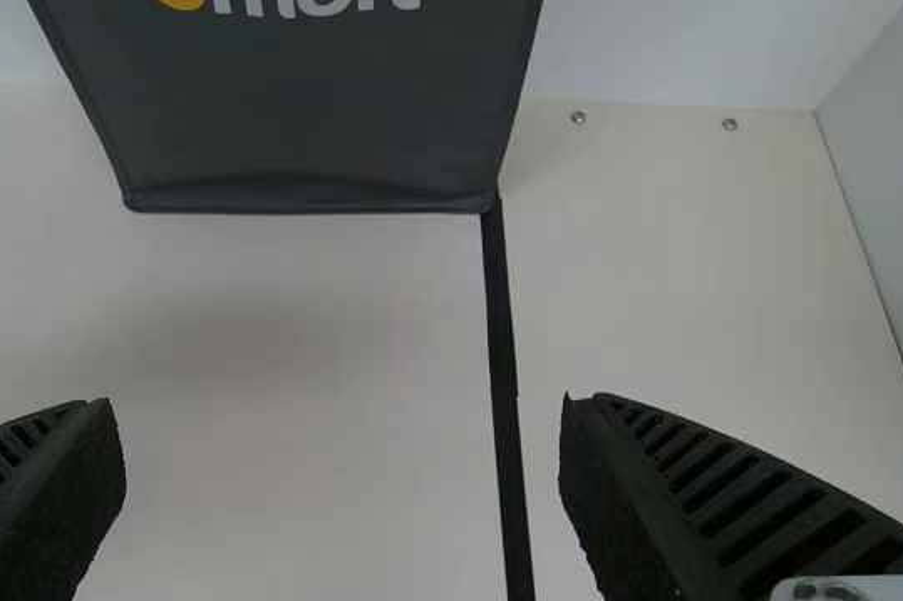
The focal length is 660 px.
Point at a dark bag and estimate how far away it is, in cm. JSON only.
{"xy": [280, 92], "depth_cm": 41.6}
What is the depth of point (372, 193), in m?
0.52
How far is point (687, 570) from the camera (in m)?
0.07
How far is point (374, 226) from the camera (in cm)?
52.9
